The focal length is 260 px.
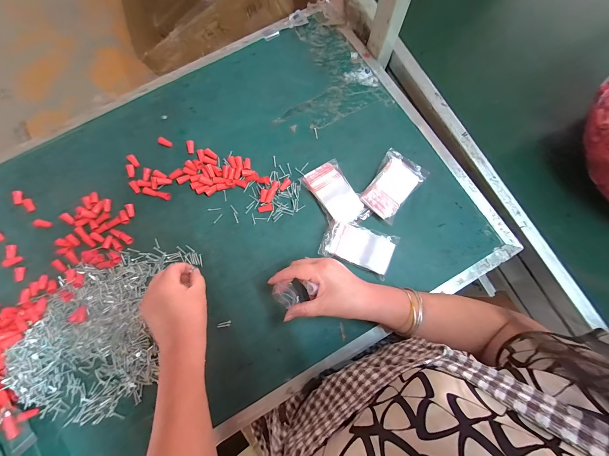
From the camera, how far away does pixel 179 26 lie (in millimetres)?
828

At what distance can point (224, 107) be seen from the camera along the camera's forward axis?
1.596ft

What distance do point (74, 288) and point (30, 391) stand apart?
0.500ft

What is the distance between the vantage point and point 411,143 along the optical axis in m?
0.455

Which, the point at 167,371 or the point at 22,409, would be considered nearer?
the point at 167,371

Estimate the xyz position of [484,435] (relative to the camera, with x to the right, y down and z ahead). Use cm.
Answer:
(12.0, 13.8, 17.4)

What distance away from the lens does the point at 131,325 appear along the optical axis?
0.397 metres

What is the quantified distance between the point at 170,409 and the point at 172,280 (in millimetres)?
142

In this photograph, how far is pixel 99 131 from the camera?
481 mm

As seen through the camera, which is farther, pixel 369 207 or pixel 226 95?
pixel 226 95

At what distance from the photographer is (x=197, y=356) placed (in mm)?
319

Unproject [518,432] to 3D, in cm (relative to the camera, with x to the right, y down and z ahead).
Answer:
(14.3, 13.6, 17.4)

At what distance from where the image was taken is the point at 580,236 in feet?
1.367

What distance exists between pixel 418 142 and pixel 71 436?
27.73 inches

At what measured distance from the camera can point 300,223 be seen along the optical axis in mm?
429

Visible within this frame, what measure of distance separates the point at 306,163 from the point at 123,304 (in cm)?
36.7

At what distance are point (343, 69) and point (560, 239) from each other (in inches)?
18.90

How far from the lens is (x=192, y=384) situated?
0.997ft

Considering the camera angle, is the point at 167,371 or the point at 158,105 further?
the point at 158,105

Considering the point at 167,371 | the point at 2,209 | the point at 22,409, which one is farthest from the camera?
the point at 2,209

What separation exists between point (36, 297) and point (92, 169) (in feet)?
0.743

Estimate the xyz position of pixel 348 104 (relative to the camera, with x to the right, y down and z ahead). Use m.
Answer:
(0.081, -0.229, 0.484)

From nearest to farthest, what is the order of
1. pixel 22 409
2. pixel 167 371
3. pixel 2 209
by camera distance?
pixel 167 371
pixel 22 409
pixel 2 209
